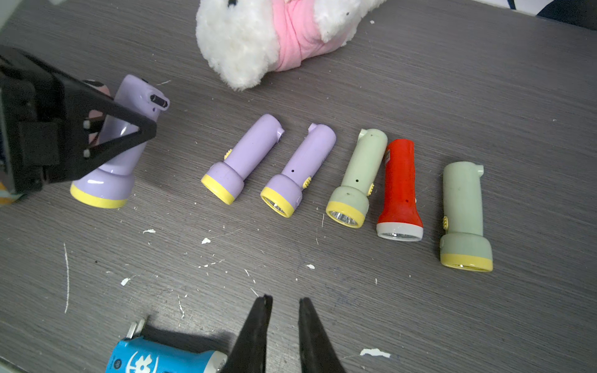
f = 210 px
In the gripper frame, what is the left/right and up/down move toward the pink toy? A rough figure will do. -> 38 millimeters to the left and 125 millimeters up
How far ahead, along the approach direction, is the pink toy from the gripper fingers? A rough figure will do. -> ~221 millimeters
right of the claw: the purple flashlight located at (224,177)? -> no
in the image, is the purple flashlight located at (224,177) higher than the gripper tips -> yes
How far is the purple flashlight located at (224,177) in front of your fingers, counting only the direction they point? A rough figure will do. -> ~159 millimeters
